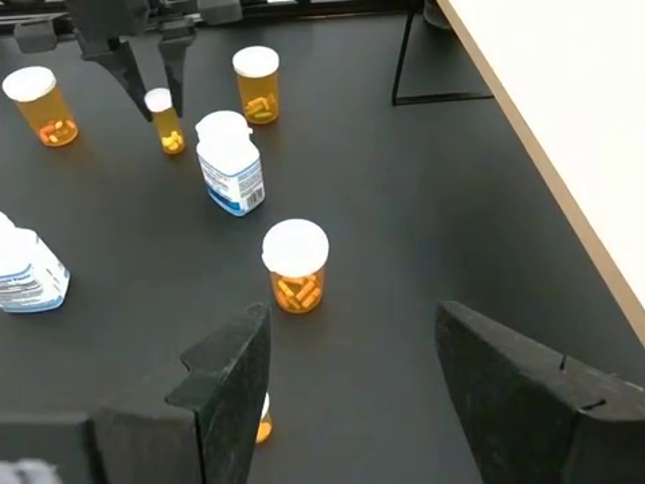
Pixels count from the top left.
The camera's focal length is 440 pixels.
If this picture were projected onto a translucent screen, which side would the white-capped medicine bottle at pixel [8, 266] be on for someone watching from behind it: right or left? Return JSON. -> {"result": "right"}
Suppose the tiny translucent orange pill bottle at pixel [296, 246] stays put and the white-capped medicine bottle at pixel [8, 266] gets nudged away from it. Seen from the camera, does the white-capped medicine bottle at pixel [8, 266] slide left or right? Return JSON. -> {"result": "left"}
